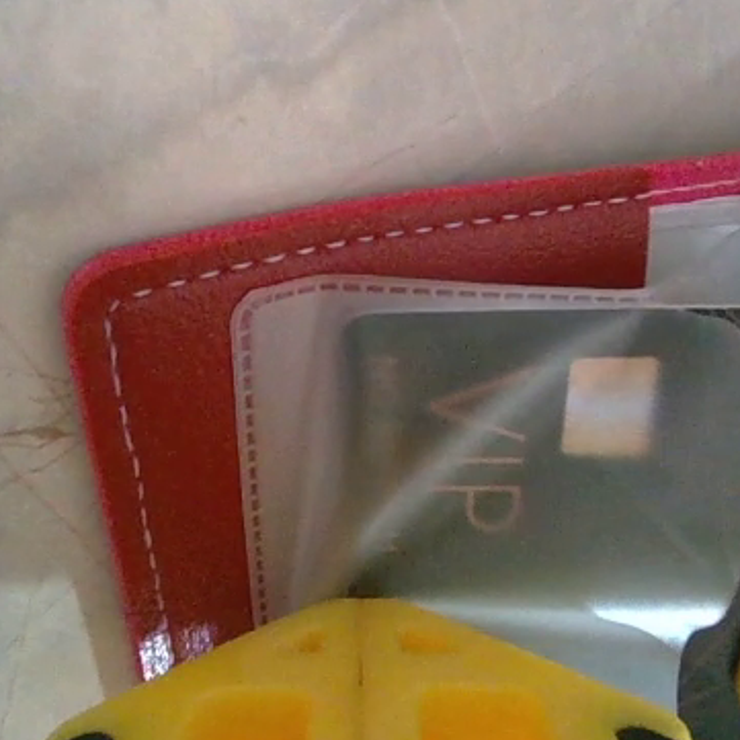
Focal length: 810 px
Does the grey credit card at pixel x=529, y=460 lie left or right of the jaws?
right
